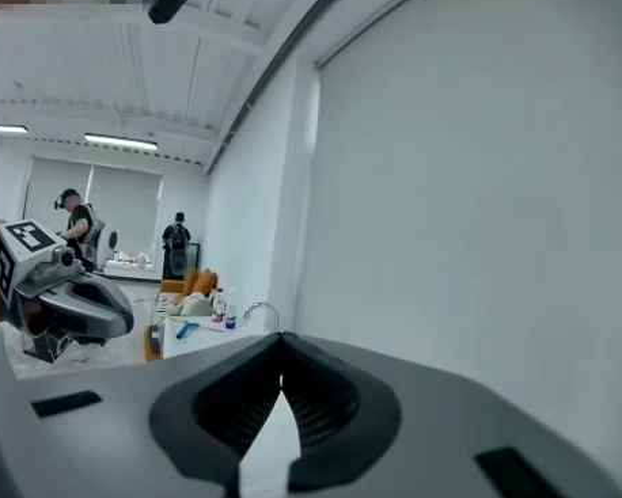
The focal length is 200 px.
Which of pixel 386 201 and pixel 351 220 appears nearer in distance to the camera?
pixel 386 201

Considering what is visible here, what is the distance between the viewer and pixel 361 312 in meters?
0.801

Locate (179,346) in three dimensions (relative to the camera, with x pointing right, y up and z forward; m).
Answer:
(-0.577, -0.457, 0.776)

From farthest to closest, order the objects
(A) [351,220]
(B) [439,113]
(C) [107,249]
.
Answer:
1. (C) [107,249]
2. (A) [351,220]
3. (B) [439,113]

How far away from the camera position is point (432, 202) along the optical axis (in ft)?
1.946

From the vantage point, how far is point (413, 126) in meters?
0.626

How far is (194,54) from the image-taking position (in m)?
1.129

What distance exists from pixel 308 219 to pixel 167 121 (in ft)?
8.468

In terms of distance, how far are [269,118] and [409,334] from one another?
1.520m

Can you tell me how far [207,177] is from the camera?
3880mm

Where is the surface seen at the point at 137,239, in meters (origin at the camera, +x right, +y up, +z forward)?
(-3.546, 0.135, 3.354)

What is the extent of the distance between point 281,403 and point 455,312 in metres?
0.637

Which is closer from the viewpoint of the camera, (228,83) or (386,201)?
(386,201)

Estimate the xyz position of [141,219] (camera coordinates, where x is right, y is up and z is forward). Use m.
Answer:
(-3.452, 0.563, 3.346)

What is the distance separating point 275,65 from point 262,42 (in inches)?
13.67

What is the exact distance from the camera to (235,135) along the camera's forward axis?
2.247 meters

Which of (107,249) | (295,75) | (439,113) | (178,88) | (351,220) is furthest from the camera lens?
(178,88)

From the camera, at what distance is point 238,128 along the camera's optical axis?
2169 mm

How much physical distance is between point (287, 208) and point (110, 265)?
4.391 m

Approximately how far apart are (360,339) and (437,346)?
310 millimetres

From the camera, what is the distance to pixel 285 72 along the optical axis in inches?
44.69

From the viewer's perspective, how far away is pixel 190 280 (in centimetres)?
220.6

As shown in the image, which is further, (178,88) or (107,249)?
(178,88)
